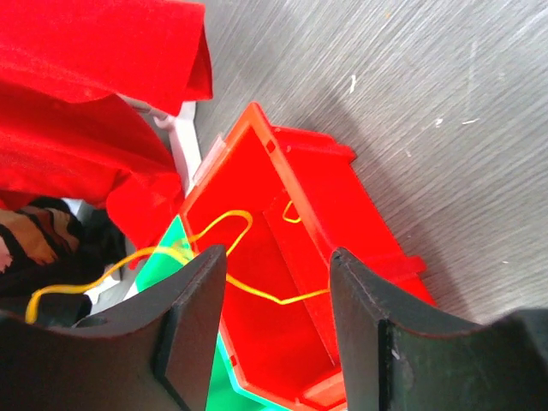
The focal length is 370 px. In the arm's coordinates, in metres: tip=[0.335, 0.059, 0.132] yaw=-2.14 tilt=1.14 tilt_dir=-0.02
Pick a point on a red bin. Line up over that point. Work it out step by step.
Red bin: pixel (327, 171)
Going straight down, the gripper lands at: (422, 241)
Error right in the image ~ -0.045 m
Error up in the image ~ 0.044 m
Image right, in the arm's axes = (cos(yaw), sin(yaw)) = (cos(-2.14), sin(-2.14)) = (-0.539, -0.842)
Image up, in the arm's axes = (-sin(yaw), cos(yaw)) = (0.842, -0.539)
Move = error right * image right + error up * image up = -0.045 * (-0.539, -0.842) + 0.044 * (0.842, -0.539) = (0.061, 0.014) m
Goal = tip + move = (0.335, 0.059) + (0.061, 0.014) = (0.396, 0.073) m
Length of the move = sqrt(0.061**2 + 0.014**2) = 0.063 m
Lined up before the move (within 0.02 m)? 0.063 >= 0.02, so no
